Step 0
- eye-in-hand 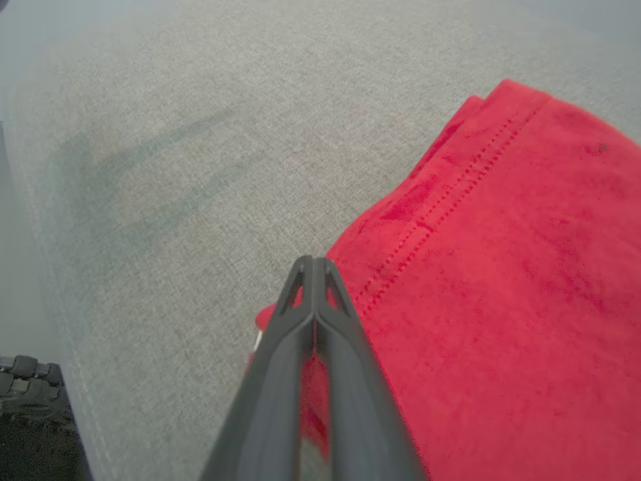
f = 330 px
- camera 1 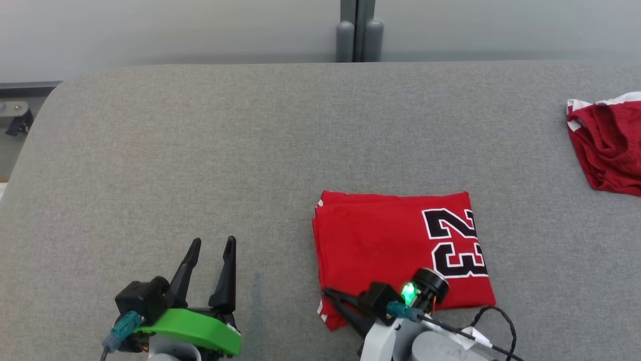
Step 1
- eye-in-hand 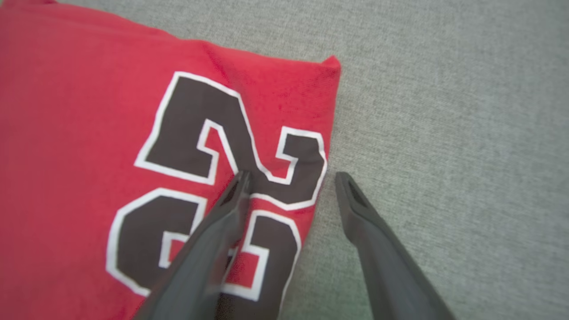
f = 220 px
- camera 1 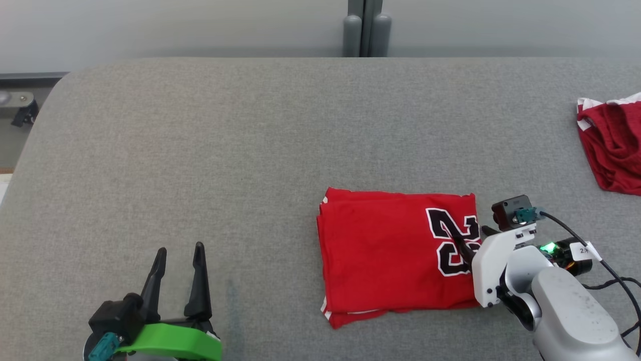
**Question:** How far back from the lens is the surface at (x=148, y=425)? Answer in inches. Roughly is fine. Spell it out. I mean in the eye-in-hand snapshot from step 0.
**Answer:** four inches

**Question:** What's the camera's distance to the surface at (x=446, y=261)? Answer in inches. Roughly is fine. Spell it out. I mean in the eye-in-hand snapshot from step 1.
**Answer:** four inches

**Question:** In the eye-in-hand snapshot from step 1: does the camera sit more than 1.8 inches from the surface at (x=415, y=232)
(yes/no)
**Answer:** yes

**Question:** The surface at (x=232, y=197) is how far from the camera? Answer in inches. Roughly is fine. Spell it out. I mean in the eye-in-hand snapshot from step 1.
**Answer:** four inches

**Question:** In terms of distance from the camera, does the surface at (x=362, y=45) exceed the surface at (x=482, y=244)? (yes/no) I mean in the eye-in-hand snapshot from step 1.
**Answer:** yes

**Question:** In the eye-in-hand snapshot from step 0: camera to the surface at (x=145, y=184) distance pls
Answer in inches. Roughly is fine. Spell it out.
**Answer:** seven inches

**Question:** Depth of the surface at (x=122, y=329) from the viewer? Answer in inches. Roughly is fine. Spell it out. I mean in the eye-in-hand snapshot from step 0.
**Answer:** five inches

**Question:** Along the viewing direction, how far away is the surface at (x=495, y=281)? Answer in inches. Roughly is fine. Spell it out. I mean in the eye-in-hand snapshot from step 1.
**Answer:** four inches

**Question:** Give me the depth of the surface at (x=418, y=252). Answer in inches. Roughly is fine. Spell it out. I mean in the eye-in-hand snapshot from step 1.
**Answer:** four inches

